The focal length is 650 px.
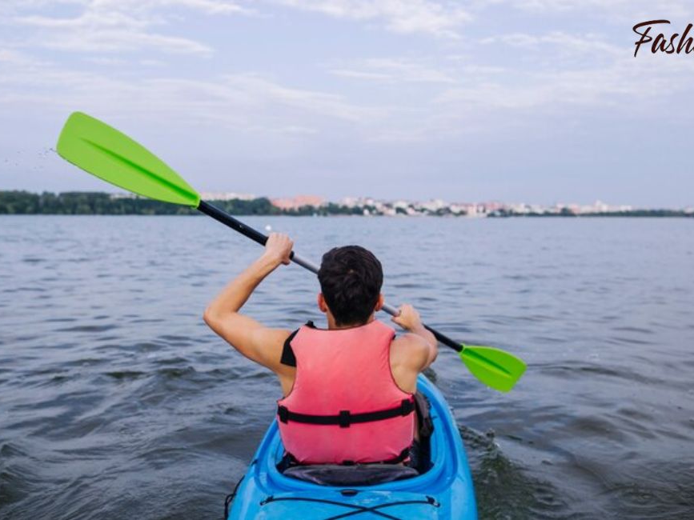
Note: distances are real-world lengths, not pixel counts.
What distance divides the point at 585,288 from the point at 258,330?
13.4m

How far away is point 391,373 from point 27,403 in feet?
14.3

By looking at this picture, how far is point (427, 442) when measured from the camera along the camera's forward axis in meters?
3.43

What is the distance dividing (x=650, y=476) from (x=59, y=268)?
16633 mm

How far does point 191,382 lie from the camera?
6.53m

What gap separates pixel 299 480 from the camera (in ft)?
8.69

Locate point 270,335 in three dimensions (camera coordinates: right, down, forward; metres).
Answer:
(-0.31, 0.30, 2.62)

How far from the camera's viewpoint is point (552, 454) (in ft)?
15.6

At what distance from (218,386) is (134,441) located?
1.52 metres

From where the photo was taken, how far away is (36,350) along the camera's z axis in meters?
7.72

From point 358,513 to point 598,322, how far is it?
8.76 m

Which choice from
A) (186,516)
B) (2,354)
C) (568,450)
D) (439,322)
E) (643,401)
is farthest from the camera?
(439,322)

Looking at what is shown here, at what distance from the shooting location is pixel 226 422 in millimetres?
5370

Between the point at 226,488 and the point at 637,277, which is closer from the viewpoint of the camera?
the point at 226,488

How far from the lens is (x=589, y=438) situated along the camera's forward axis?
16.6ft

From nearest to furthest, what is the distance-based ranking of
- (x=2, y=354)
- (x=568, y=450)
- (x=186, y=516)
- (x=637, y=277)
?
(x=186, y=516)
(x=568, y=450)
(x=2, y=354)
(x=637, y=277)

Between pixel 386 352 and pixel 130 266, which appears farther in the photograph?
pixel 130 266

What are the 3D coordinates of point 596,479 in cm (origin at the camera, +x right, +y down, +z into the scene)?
(166, 146, 429)

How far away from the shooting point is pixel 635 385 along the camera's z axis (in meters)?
6.57

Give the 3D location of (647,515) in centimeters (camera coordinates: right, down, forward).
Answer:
(175, 149, 377)

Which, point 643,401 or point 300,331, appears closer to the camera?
point 300,331

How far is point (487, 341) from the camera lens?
8.75m

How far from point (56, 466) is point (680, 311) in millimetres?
10463
